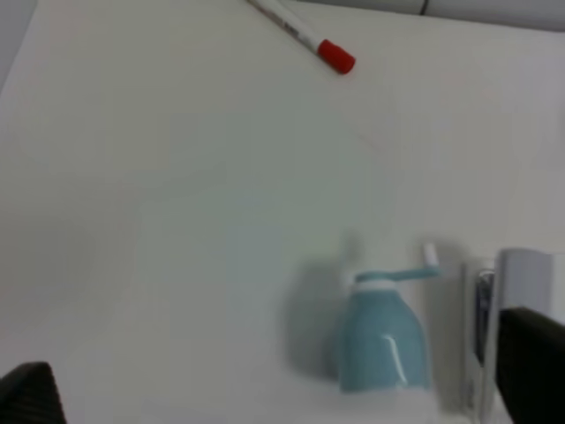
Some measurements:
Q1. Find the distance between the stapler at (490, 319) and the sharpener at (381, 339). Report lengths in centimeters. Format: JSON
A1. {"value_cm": 9.4}

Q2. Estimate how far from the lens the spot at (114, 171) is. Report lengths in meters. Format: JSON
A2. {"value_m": 0.490}

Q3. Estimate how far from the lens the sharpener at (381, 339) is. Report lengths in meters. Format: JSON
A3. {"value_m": 0.351}

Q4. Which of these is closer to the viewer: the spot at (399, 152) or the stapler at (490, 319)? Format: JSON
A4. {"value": "stapler at (490, 319)"}

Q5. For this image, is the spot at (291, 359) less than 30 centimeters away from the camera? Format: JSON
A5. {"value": false}

